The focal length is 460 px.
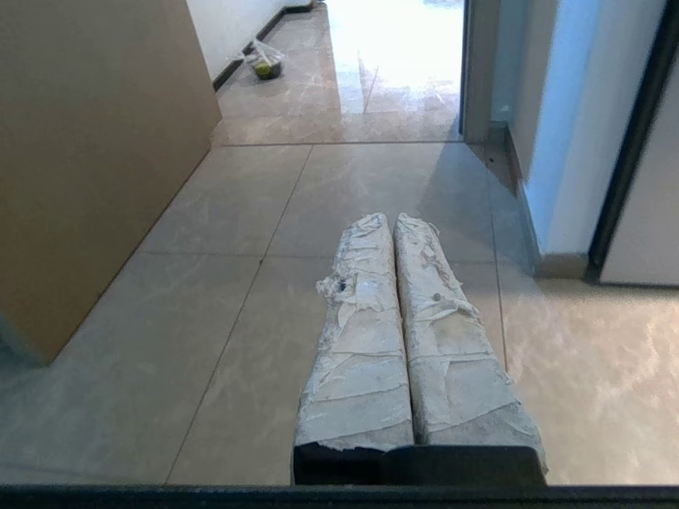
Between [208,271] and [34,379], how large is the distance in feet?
1.48

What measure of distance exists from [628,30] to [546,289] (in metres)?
0.55

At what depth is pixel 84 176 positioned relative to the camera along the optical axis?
1.14 m

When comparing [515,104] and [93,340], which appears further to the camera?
[515,104]

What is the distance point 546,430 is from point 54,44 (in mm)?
1304

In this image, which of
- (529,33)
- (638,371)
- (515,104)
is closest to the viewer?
(638,371)

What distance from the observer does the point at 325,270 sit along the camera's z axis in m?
1.18

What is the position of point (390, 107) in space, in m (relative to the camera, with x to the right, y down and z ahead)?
(0.202, -0.593, 1.857)

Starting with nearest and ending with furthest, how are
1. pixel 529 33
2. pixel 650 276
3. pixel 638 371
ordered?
1. pixel 638 371
2. pixel 650 276
3. pixel 529 33

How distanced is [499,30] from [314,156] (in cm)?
70.6

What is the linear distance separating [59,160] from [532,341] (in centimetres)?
112.7

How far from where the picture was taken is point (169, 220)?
1439 mm

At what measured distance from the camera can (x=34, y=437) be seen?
918 mm

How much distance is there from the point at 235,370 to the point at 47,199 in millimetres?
570

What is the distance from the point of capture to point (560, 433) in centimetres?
79.4

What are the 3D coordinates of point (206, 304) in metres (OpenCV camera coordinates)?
(-0.332, 0.124, 1.143)

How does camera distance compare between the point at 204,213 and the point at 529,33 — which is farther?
the point at 204,213

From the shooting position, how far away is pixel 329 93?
2.03 meters

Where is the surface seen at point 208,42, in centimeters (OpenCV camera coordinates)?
(-61.2, -98.3, 214.1)

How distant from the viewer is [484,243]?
1.18 m

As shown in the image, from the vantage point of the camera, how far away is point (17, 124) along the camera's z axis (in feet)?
3.15

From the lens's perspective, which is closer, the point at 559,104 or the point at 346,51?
the point at 559,104

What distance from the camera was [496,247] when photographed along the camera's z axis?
1.17 m
